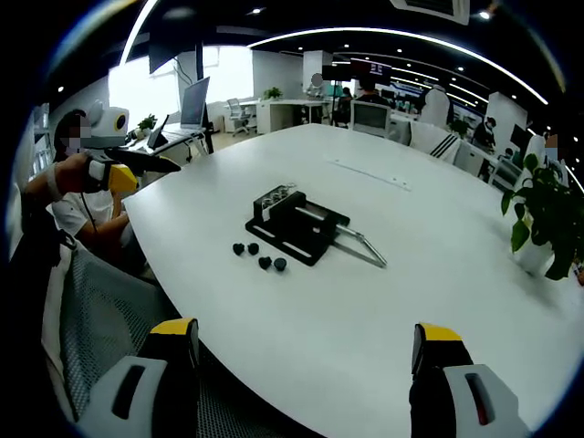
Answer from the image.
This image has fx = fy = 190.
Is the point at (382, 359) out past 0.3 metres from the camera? No.
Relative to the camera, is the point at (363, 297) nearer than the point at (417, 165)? Yes.
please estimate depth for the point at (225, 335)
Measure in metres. About 0.194 metres.
